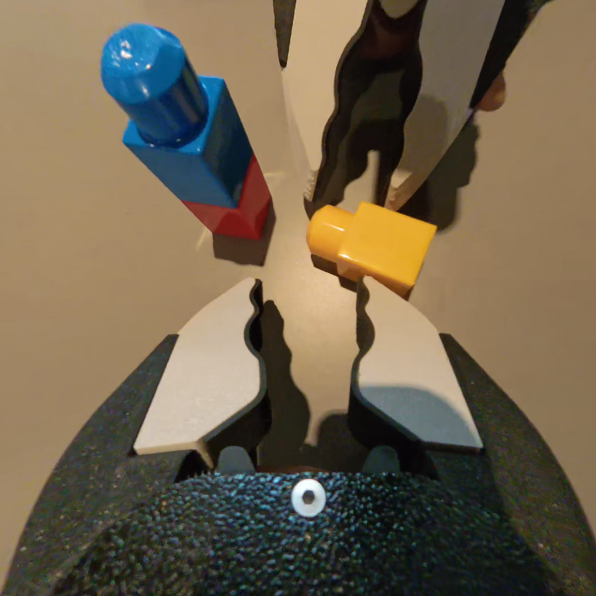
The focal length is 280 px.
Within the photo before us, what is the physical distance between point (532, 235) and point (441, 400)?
14.0cm

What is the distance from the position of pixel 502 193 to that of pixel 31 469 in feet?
1.01

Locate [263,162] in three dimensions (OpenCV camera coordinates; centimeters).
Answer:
(-2.1, -8.6, 18.5)

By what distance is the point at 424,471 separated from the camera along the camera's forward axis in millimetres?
61

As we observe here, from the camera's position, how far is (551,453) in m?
0.06

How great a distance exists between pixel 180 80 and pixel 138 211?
0.398 ft

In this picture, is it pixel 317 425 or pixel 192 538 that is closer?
pixel 192 538

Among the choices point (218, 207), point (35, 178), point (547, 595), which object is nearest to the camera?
point (547, 595)

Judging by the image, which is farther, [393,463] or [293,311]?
[293,311]

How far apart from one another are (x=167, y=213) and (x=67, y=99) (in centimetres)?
12.4

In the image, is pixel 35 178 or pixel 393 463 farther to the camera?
pixel 35 178

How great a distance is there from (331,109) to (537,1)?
7.6cm

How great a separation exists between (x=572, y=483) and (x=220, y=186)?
212mm

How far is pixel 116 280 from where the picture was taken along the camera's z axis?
0.596ft

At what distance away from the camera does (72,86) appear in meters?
0.22

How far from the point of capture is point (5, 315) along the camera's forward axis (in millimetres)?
186

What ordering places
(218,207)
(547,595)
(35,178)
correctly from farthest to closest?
1. (35,178)
2. (218,207)
3. (547,595)

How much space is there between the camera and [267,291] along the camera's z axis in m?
0.17

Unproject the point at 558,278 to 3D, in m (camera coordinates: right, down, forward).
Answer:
(0.141, -0.011, 0.147)

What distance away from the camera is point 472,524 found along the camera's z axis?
0.04 m

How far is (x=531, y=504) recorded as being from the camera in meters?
0.05

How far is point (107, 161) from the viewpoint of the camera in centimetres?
20.1

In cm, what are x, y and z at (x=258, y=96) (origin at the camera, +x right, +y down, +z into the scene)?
(-2.5, -13.5, 19.6)
